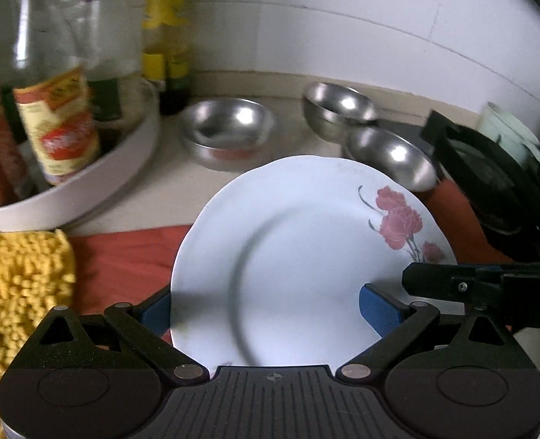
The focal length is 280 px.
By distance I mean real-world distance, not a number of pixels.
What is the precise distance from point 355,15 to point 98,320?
505 millimetres

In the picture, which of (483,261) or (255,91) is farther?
(255,91)

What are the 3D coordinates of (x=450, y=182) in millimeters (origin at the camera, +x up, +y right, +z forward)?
(45, 215, 287)

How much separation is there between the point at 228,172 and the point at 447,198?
0.255 m

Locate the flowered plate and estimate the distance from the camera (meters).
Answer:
(298, 253), 0.141 meters

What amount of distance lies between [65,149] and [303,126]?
31.7 centimetres

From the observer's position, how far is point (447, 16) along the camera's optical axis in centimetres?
34.5

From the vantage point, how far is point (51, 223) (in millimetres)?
206

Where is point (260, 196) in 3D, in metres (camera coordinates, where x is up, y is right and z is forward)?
(0.011, -0.005, 0.141)

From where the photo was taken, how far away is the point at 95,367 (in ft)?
0.171

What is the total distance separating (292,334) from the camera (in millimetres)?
128

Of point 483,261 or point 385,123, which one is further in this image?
point 385,123

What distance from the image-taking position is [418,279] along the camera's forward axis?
12.9 cm

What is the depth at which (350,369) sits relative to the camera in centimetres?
6.0

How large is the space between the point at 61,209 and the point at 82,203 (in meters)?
0.022

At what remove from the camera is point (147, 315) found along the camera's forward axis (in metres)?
0.096

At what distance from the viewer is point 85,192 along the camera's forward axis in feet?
0.715

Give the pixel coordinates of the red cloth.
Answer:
[123, 253]

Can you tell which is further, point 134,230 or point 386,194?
point 134,230
